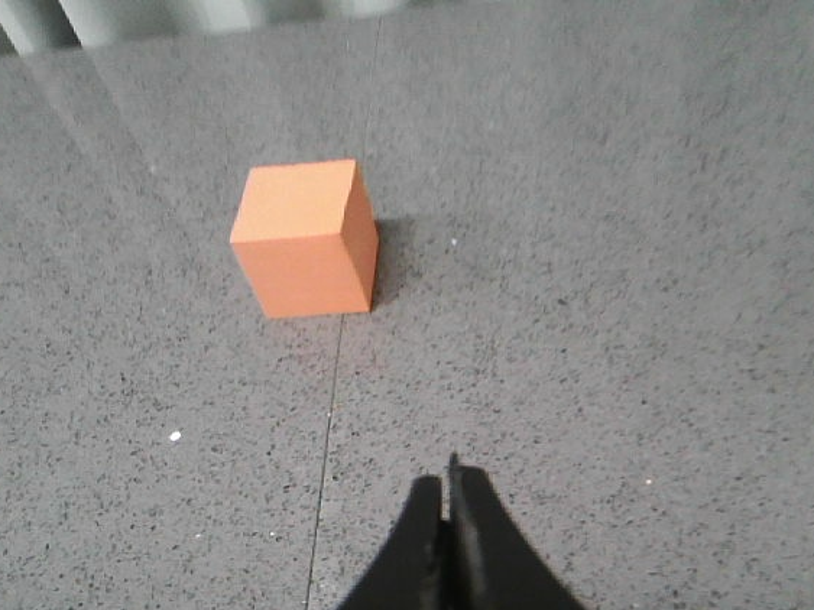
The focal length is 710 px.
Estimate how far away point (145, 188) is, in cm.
50.5
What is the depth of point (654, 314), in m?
0.378
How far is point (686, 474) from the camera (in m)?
0.319
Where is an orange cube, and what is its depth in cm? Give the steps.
Pixel: (305, 234)
Opposite edges: (299, 165), (309, 314)
Size in pixels = √((309 - 299)² + (314 - 165)²) = 149 px
True size ≈ 8.2 cm
Distance = focal length × true size / size in pixels = 710 × 8.2 / 149 = 39.1 cm
